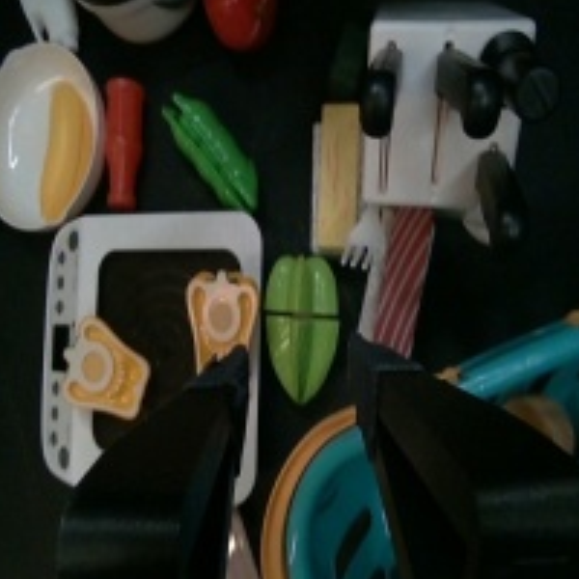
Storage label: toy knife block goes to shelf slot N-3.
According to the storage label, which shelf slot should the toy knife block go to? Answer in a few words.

Shelf slot N-3

Find which of pixel (91, 30) and pixel (418, 134) lies farther from the camera.

pixel (91, 30)

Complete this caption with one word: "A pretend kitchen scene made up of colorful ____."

Toys

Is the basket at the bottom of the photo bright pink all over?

No, it is teal with an orange-tan rim.

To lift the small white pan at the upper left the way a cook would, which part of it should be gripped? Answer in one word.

Handle

What's the distance from my viewpoint to the green fruit near (302, 317)?

30.3 cm

